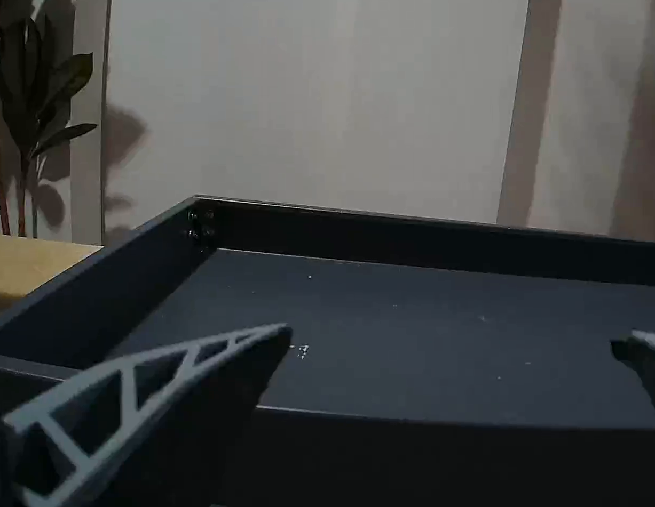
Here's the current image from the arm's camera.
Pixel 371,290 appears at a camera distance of 50.8 cm.
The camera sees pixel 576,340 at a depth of 42.8 cm.
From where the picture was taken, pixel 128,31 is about 167.5 cm away.
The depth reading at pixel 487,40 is 137.8 cm.
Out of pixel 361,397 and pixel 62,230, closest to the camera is pixel 361,397.
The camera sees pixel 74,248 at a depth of 76.3 cm.
